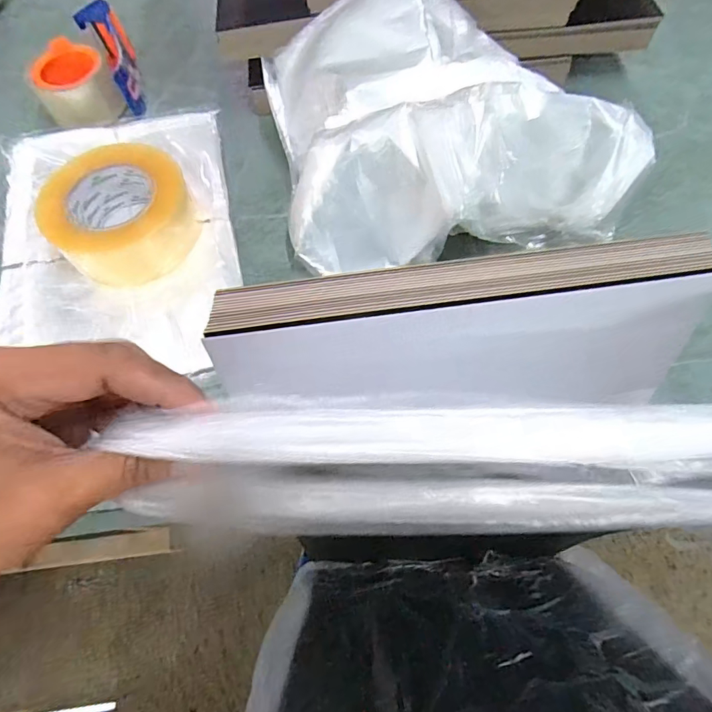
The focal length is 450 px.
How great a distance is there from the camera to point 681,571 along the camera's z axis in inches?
41.02

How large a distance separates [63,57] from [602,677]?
791mm

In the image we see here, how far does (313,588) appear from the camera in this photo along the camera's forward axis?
0.435m

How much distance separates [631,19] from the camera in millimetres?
500

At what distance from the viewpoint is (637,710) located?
9.20 inches

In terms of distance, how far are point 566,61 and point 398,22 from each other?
0.882 ft

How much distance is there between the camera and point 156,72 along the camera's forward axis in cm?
62.9

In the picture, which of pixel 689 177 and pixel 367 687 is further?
pixel 689 177

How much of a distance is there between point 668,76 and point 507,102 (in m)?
0.346

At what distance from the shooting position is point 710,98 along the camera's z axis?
0.520 meters

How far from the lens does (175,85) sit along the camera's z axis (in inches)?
24.25

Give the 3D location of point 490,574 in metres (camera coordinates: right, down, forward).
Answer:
(0.129, 0.209, 0.422)

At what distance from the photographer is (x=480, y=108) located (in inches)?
13.95

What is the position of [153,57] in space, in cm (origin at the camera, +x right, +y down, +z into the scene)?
(-27.3, -40.5, 64.3)

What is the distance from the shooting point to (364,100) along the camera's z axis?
404mm

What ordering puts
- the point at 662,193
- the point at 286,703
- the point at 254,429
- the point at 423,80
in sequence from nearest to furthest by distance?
the point at 254,429 < the point at 286,703 < the point at 423,80 < the point at 662,193

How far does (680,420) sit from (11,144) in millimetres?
666

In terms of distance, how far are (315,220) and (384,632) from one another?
354 mm

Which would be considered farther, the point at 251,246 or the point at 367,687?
the point at 251,246

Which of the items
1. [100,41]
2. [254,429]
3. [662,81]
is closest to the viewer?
[254,429]

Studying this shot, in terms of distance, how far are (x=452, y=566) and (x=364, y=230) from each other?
1.140 ft

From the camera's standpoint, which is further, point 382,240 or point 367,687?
point 382,240

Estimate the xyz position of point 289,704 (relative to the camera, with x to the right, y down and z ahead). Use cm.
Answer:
(-4.2, 22.2, 28.6)
